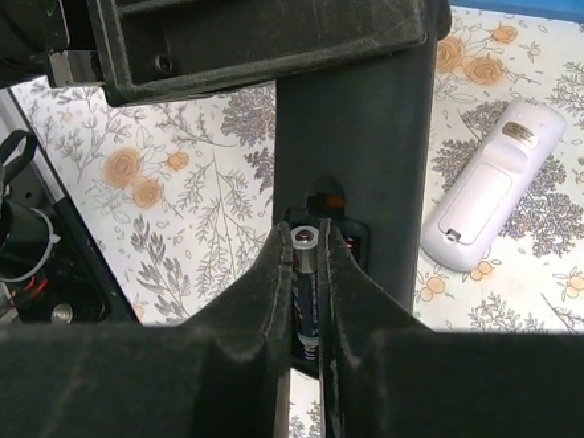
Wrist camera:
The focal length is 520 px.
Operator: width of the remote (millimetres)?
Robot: 43 mm.
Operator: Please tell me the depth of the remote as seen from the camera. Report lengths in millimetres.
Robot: 361 mm.
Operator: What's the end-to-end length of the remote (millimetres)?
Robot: 141 mm.
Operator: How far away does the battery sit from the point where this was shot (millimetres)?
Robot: 136 mm.
